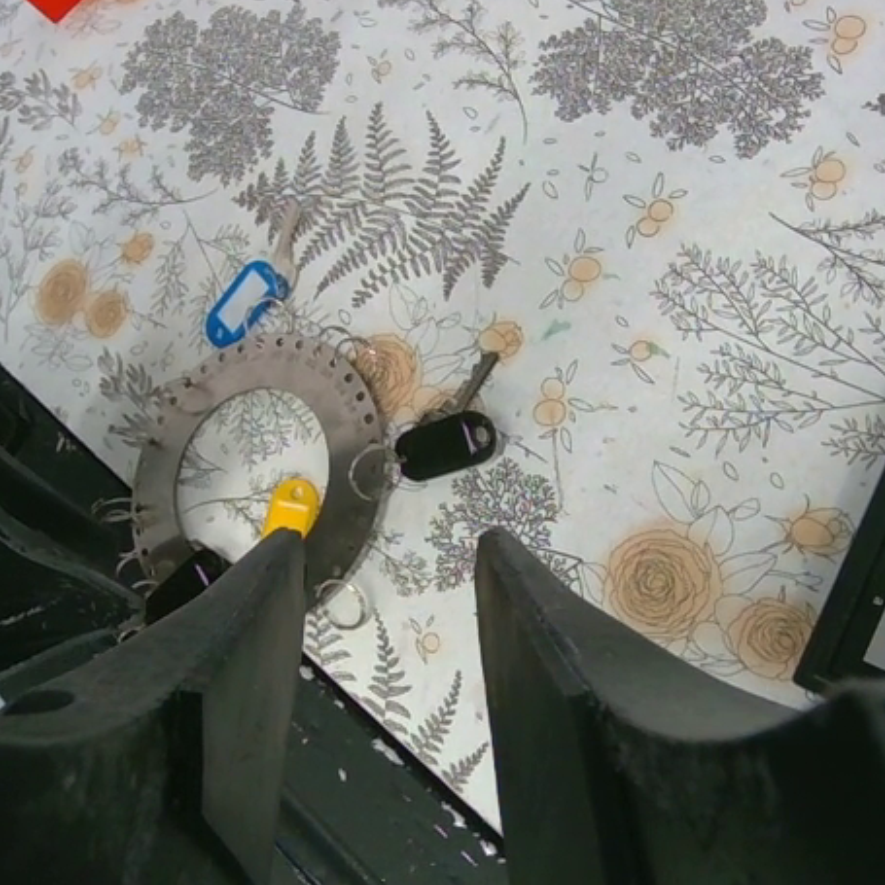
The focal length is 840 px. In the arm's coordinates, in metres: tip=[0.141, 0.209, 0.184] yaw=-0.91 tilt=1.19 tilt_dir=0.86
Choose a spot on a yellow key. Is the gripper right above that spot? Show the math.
Yellow key: at (296, 500)
Spot straight below the gripper: (611, 613)
Offset right in the picture ≈ -0.133 m
Offset up in the picture ≈ 0.053 m
Picture right, in the arm's axes = (cos(yaw), sin(yaw)) = (cos(-0.91), sin(-0.91)) = (0.614, -0.790)
Picture up, in the arm's axes = (-sin(yaw), cos(yaw)) = (0.790, 0.614)
Move = offset right · picture right + offset up · picture up = -0.133 · (0.614, -0.790) + 0.053 · (0.790, 0.614) = (-0.040, 0.138) m
Target = tip + move = (0.141, 0.209) + (-0.040, 0.138) = (0.101, 0.347) m
Distance to move = √((-0.040)² + 0.138²) = 0.144 m
Lined up (within 0.02 m)? 0.144 ≥ 0.02, so no
